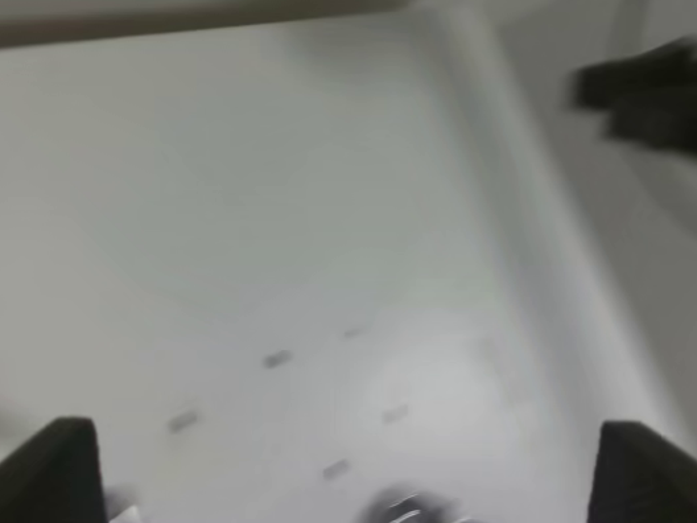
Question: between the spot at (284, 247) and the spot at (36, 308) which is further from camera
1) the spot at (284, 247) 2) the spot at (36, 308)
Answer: 1

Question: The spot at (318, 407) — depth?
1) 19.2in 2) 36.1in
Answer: 1

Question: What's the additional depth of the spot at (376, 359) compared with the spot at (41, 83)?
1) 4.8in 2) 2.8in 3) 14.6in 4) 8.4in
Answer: 1

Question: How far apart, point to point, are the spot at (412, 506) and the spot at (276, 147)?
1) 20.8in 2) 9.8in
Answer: 2

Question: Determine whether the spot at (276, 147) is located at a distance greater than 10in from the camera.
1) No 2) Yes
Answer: 2

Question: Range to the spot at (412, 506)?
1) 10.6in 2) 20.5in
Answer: 2

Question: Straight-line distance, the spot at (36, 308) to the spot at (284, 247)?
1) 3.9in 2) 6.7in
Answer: 2

